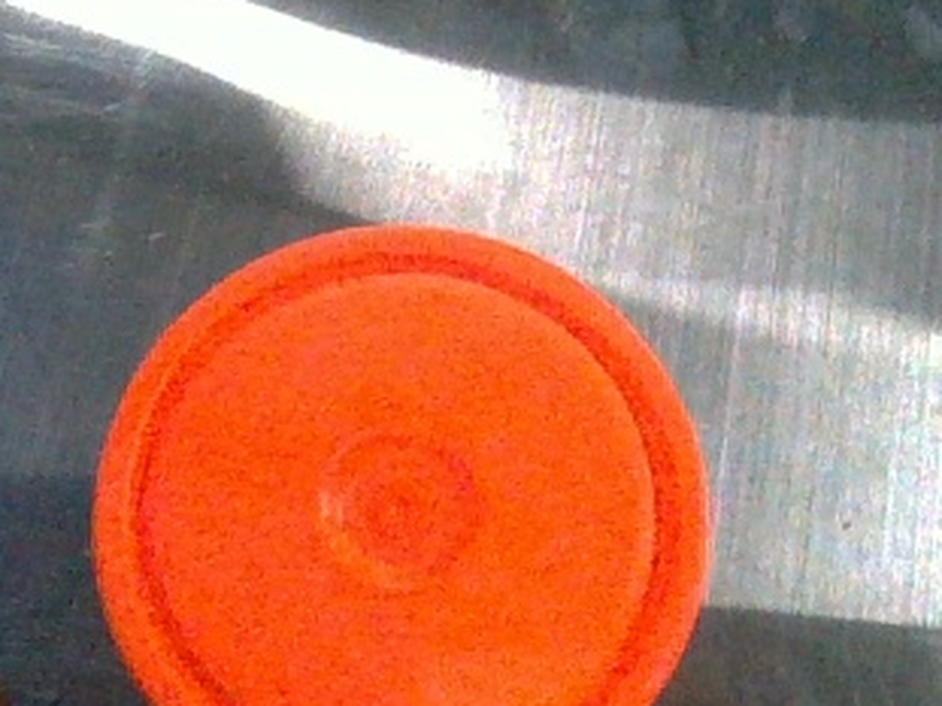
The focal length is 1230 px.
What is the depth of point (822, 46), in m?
0.19
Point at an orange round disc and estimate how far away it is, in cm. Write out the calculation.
Position in the image: (404, 543)
Opposite edges: (95, 528), (707, 528)
Size in pixels = 707 - 95 = 612 px
Real size ≈ 4.5 cm
Distance = focal length × real size / size in pixels = 1230 × 4.5 / 612 = 9.0 cm
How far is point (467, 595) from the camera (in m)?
0.09
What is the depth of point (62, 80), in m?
0.19
